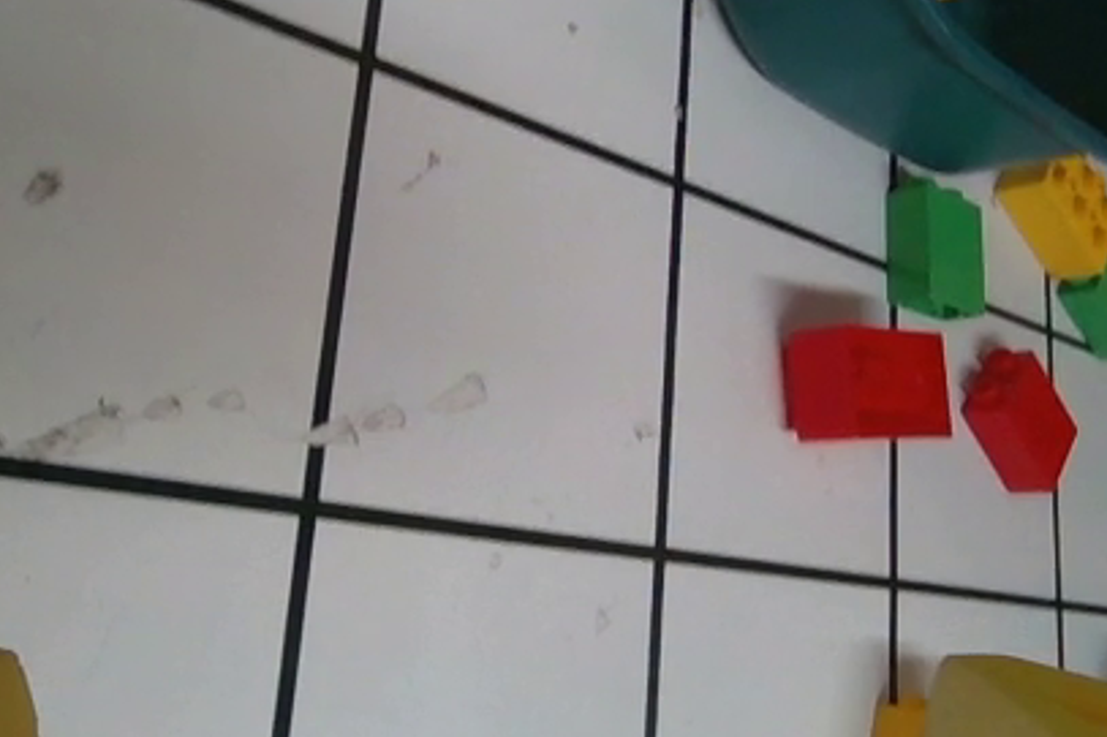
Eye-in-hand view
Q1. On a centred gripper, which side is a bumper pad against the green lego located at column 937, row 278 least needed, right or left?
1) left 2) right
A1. 1

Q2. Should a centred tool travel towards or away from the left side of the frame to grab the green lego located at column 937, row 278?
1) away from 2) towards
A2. 1

